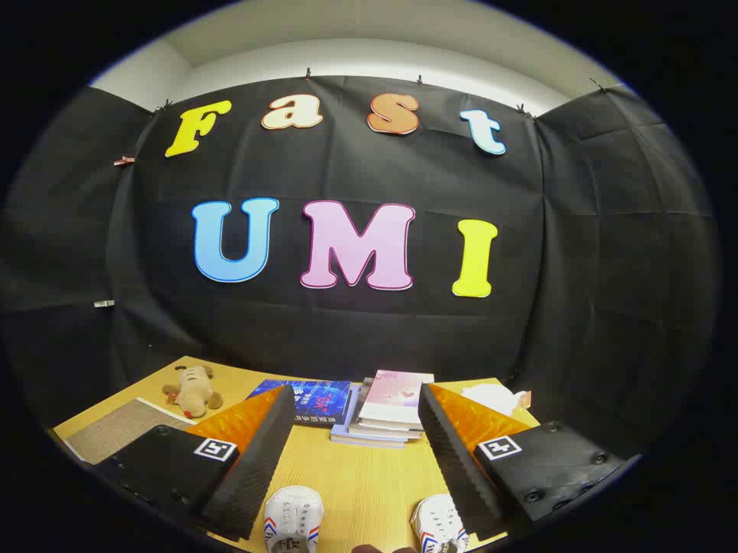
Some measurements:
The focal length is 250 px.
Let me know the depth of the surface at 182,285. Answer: ~784 millimetres
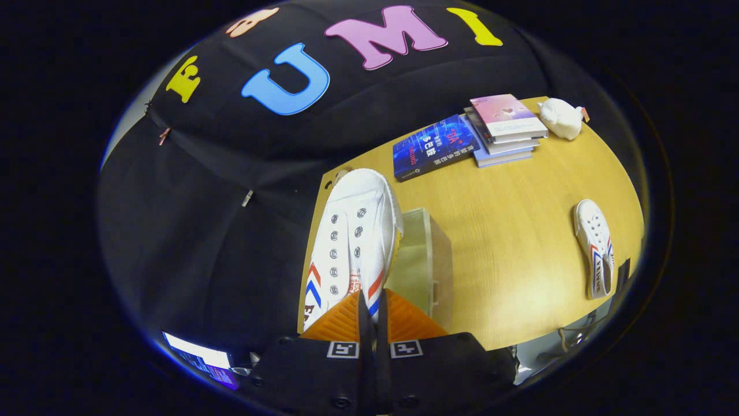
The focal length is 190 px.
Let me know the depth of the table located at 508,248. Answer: ~306 millimetres
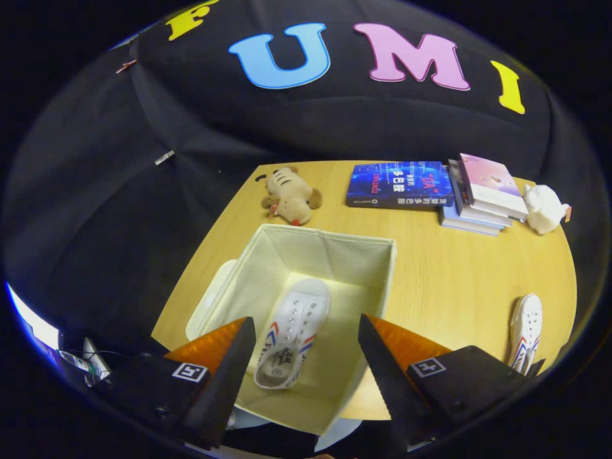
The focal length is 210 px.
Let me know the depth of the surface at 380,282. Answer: ~319 millimetres
